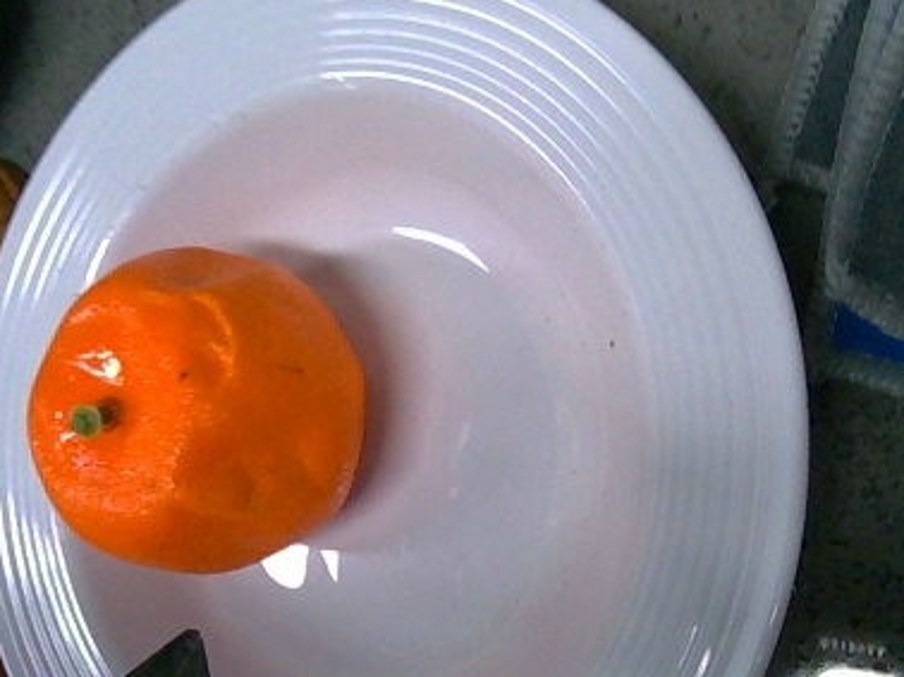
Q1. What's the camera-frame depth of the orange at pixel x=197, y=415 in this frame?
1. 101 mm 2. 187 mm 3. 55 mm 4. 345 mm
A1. 2.

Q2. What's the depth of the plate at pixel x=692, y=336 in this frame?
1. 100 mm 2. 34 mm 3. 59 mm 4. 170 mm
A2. 4.

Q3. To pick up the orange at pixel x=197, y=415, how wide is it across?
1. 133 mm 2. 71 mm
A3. 2.

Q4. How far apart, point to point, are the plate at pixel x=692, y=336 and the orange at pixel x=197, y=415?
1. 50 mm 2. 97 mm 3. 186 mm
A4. 2.

